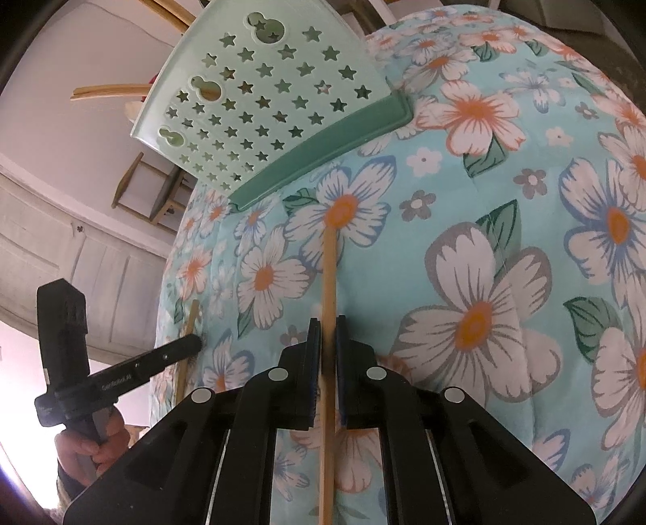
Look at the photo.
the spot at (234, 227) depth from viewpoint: 0.22 m.
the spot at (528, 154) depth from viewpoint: 0.08 m.
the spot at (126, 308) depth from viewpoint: 1.27 m.
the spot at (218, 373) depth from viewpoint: 0.16 m.
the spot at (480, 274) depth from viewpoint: 0.08 m.
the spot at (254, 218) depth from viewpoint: 0.19 m.
